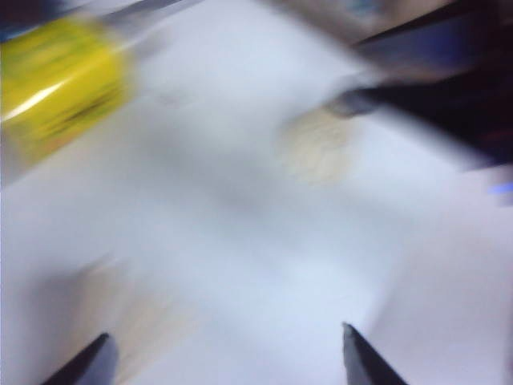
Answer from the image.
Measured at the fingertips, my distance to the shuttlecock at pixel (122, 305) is 13.5 cm.
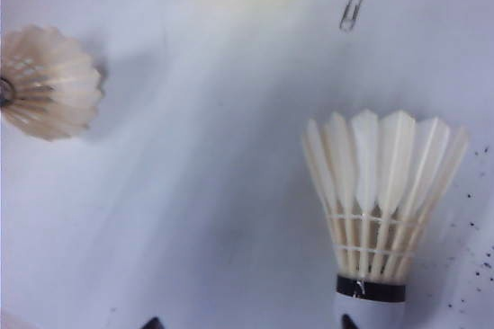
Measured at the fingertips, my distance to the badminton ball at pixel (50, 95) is 21.7 cm.
